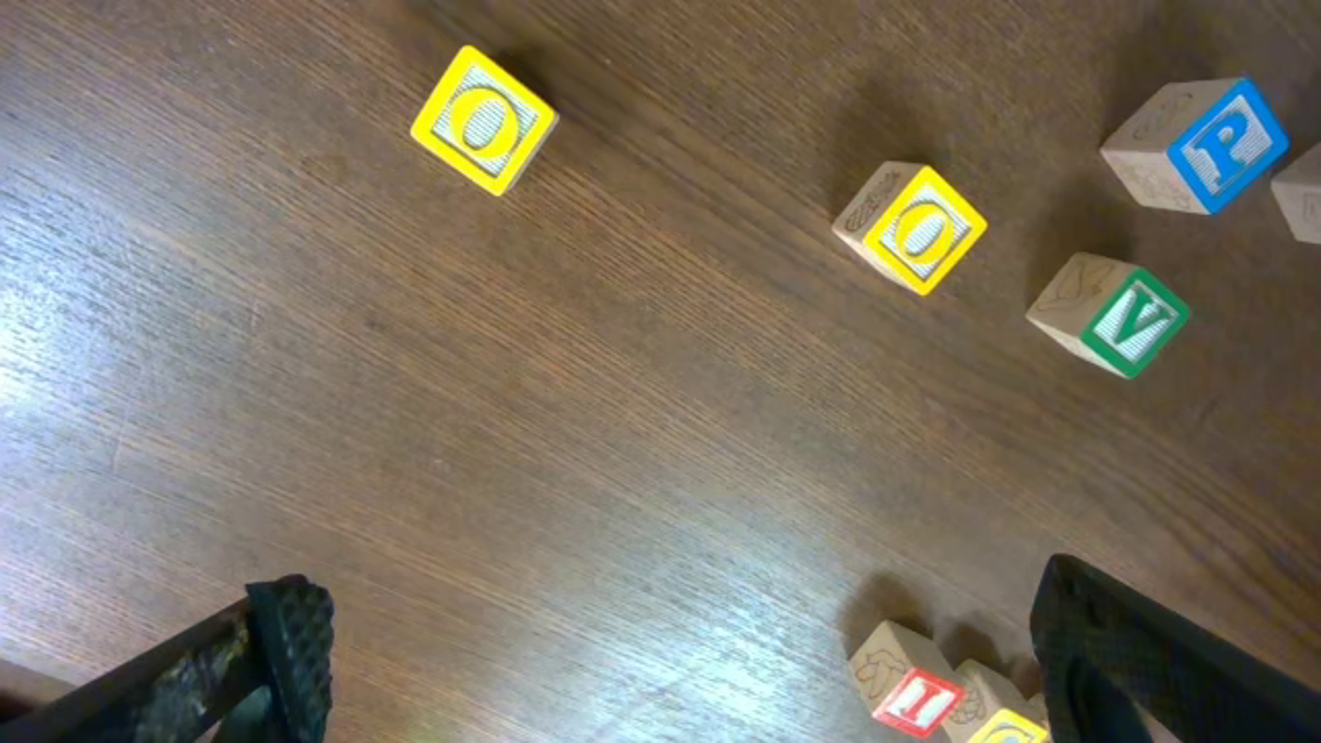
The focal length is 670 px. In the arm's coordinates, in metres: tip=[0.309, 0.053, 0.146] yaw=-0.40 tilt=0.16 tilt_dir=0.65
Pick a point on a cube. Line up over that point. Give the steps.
Cube: at (911, 225)
Where the gripper would land: (624, 330)
Gap right in the image: about 0.091 m
Gap up in the image: about 0.042 m
Image right, in the arm's axes = (cos(yaw), sin(yaw)) = (cos(-0.40), sin(-0.40)) = (0.921, -0.389)
Image up, in the arm's axes = (-sin(yaw), cos(yaw)) = (0.389, 0.921)
Move = gap right * image right + gap up * image up = 0.091 * (0.921, -0.389) + 0.042 * (0.389, 0.921) = (0.100, 0.003) m
Goal = tip + move = (0.309, 0.053) + (0.100, 0.003) = (0.409, 0.056) m
Length of the move = sqrt(0.100^2 + 0.003^2) = 0.100 m
Lined up before moving (within 0.02 m)? 0.100 >= 0.02, so no
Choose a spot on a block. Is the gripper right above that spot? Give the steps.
Block: at (1200, 141)
Where the gripper would land: (624, 330)
Gap right in the image: about 0.183 m
Gap up in the image: about 0.069 m
Image right, in the arm's axes = (cos(yaw), sin(yaw)) = (cos(-0.40), sin(-0.40)) = (0.921, -0.389)
Image up, in the arm's axes = (-sin(yaw), cos(yaw)) = (0.389, 0.921)
Move = gap right * image right + gap up * image up = 0.183 * (0.921, -0.389) + 0.069 * (0.389, 0.921) = (0.195, -0.008) m
Goal = tip + move = (0.309, 0.053) + (0.195, -0.008) = (0.504, 0.045) m
Length of the move = sqrt(0.195^2 + (-0.008)^2) = 0.195 m
Lined up (within 0.02 m)? 0.195 >= 0.02, so no
